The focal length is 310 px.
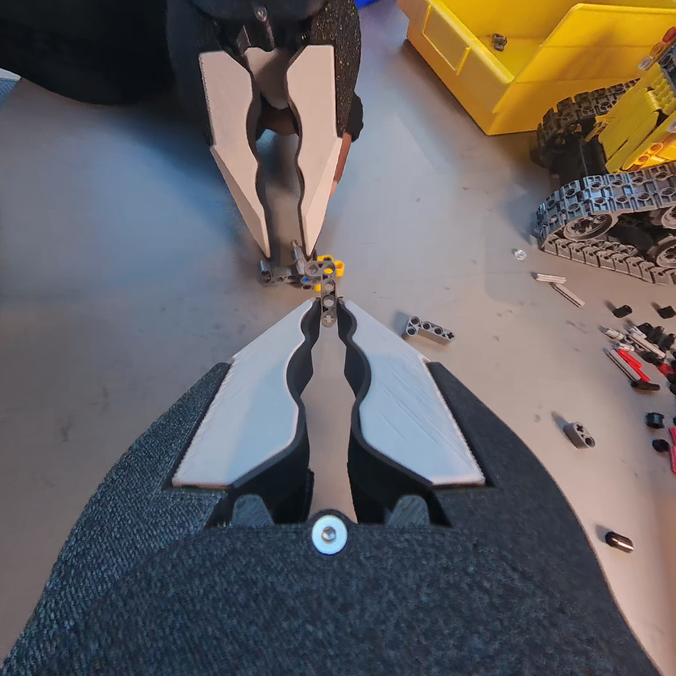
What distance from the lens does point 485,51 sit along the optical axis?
279 mm

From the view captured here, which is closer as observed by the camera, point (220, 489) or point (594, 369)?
point (220, 489)

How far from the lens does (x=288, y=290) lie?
0.662ft

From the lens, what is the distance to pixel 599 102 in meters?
0.266

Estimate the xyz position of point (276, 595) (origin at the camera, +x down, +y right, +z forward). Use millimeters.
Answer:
(37, -9, 45)

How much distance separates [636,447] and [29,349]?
1.150ft

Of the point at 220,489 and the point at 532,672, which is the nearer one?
the point at 532,672

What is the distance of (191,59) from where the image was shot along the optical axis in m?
0.152

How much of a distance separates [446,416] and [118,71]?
0.341m

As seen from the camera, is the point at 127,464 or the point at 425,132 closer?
the point at 127,464

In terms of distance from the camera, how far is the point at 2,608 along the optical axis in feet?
0.395

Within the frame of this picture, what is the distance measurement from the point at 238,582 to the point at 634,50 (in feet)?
1.498

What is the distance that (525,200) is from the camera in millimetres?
282

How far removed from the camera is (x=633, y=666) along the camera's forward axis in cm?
4.4

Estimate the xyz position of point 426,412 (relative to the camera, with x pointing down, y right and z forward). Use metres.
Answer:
(0.019, 0.022, 0.080)

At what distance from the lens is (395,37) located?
373mm

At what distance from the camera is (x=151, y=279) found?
188 millimetres

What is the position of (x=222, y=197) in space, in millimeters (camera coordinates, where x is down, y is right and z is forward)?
(-102, -84, 224)

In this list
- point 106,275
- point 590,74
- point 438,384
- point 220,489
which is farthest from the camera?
point 590,74

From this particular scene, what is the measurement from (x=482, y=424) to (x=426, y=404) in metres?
0.014

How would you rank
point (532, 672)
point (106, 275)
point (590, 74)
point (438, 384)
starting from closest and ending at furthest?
1. point (532, 672)
2. point (438, 384)
3. point (106, 275)
4. point (590, 74)

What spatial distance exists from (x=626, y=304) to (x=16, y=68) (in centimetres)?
50.8
